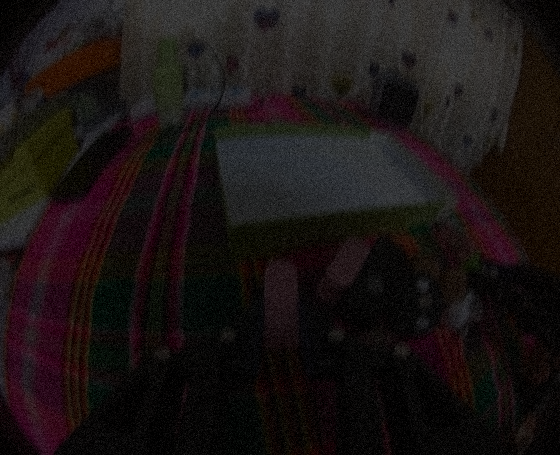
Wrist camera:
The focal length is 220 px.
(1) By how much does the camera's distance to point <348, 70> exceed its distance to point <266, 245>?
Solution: About 12.1 inches.
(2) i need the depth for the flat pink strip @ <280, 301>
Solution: About 4.2 inches.
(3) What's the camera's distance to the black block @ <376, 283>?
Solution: About 4.7 inches.
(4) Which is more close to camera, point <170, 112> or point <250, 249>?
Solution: Point <250, 249>.
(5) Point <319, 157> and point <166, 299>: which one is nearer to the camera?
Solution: Point <166, 299>.
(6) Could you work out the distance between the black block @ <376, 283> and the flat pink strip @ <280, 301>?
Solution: About 2.3 inches.
